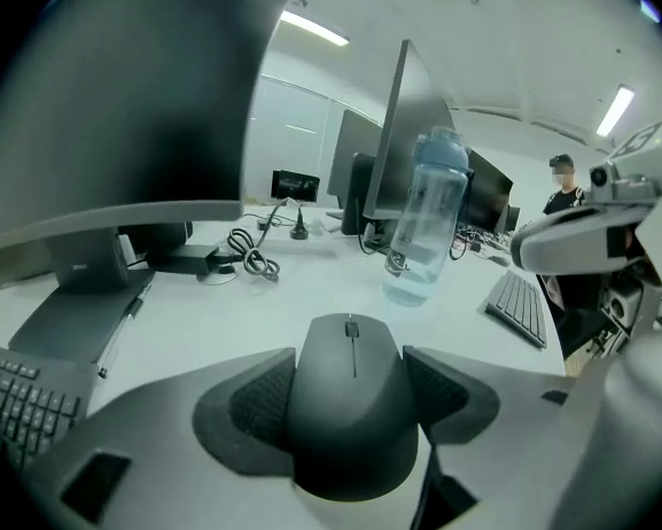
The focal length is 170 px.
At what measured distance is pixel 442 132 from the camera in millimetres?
164

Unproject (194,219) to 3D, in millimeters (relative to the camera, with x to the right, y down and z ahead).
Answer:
(-106, -35, 115)

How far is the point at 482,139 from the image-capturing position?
2.453m

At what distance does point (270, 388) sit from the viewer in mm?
63

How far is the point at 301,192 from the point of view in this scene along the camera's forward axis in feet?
7.682

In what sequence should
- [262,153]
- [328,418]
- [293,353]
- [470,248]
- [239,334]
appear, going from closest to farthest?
[328,418] < [293,353] < [239,334] < [470,248] < [262,153]

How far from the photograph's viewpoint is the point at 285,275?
288mm

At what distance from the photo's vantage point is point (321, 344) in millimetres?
94

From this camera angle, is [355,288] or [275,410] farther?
[355,288]

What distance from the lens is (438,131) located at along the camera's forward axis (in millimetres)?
166

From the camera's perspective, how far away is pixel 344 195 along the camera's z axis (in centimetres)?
63.7

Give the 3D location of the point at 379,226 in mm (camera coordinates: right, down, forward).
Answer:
(155, -126, 541)

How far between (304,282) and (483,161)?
981 mm

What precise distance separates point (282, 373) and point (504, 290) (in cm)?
45.0

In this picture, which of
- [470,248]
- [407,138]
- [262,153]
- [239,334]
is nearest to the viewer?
[239,334]

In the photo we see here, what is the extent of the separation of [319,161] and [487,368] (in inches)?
119.88

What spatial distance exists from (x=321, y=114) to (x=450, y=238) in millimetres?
3073

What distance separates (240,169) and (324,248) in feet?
0.921

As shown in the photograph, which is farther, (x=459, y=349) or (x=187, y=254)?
(x=187, y=254)

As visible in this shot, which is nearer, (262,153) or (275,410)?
(275,410)

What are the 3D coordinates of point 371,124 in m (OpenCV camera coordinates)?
(0.143, -0.539, 0.543)

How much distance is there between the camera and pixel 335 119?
2.350 meters

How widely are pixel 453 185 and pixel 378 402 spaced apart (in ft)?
0.788
